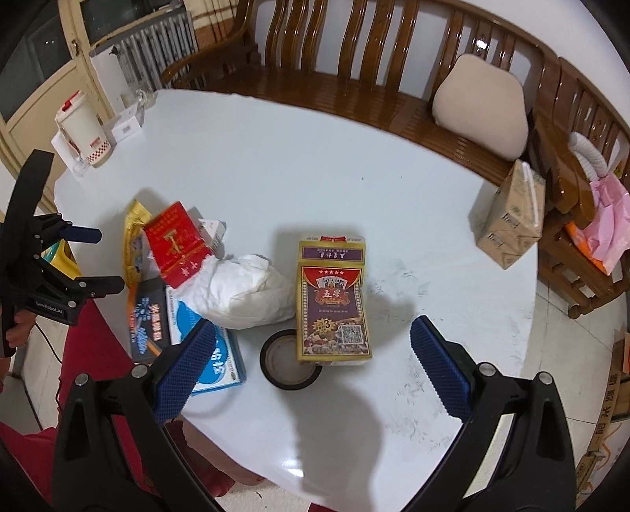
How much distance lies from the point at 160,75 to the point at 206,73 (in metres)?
0.268

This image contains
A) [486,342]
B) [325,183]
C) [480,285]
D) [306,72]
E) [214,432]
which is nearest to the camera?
[214,432]

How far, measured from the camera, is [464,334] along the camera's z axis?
0.205m

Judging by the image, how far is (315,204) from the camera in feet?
0.939

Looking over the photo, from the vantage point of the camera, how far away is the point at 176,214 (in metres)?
0.232

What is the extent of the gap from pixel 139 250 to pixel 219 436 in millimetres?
216

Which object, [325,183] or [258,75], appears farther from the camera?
[258,75]

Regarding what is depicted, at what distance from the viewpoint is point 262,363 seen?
18.7 cm

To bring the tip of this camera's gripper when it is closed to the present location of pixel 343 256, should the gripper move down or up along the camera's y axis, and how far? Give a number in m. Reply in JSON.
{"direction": "up", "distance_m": 0.033}

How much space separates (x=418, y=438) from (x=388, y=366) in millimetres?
84

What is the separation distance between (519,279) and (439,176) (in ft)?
0.616

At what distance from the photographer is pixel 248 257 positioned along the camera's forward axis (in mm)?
225

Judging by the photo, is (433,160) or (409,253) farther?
(433,160)

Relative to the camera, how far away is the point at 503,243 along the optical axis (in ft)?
0.705

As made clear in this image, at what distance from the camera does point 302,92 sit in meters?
0.907

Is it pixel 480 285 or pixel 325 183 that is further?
pixel 325 183

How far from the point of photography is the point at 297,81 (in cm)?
97.5

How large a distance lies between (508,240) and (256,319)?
273mm

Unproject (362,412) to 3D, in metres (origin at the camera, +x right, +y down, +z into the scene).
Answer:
(0.041, 0.141, 0.178)

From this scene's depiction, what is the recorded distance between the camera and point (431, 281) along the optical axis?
236 mm

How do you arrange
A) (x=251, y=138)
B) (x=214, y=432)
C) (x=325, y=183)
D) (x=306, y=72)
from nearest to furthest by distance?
(x=214, y=432) → (x=325, y=183) → (x=251, y=138) → (x=306, y=72)

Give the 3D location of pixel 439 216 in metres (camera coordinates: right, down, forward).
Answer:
(0.156, -0.047, 0.276)

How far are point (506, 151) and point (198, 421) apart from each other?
1.110 meters

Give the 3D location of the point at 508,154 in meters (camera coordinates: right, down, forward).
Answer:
(0.739, -0.376, 0.650)

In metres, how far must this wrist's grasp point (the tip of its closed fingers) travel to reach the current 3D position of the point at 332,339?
0.059

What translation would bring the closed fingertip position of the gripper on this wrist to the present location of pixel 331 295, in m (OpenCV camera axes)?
(0.013, 0.000, 0.077)

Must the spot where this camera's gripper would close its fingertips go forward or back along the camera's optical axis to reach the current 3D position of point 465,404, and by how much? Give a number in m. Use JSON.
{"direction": "back", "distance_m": 0.071}
